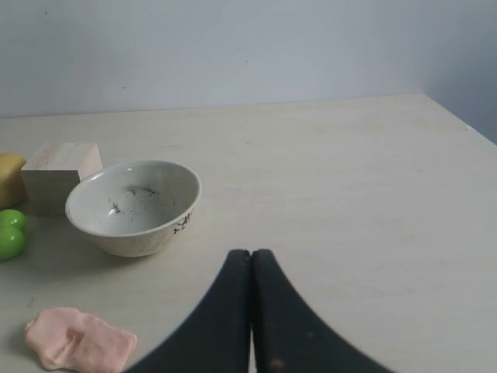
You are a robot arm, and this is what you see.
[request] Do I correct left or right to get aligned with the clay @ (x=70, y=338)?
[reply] The lateral correction needed for the clay @ (x=70, y=338) is to the left.
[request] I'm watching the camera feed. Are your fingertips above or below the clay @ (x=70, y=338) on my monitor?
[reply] The fingertips appear above the clay @ (x=70, y=338) in the photo.
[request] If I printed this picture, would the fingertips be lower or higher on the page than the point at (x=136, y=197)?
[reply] The fingertips are lower in the picture.
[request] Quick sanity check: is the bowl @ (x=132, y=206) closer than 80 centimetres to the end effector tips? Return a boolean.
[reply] True
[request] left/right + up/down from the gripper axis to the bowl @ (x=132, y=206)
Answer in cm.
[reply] The in-plane displacement from the gripper axis to the bowl @ (x=132, y=206) amounts to 12.4 centimetres left and 10.9 centimetres down.
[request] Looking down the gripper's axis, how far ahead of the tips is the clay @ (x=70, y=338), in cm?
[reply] Only counting the approach direction, the clay @ (x=70, y=338) is forward of the fingertip plane by 12.8 centimetres.
